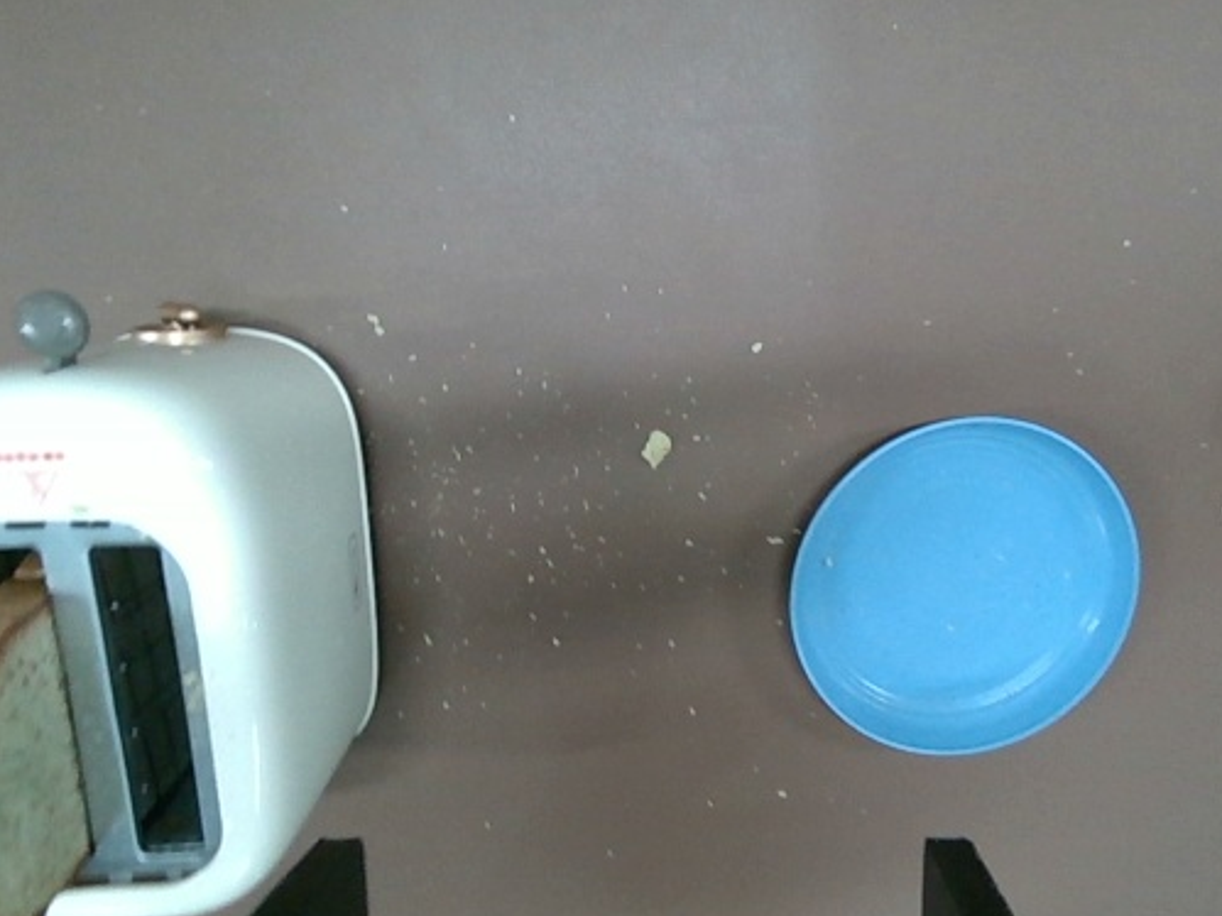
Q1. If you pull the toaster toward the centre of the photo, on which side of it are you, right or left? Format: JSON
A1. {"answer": "right"}

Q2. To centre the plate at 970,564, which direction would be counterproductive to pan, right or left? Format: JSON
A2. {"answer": "left"}

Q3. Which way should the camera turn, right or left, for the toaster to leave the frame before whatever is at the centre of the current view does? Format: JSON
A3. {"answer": "right"}

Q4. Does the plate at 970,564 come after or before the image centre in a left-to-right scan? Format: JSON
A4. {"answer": "after"}

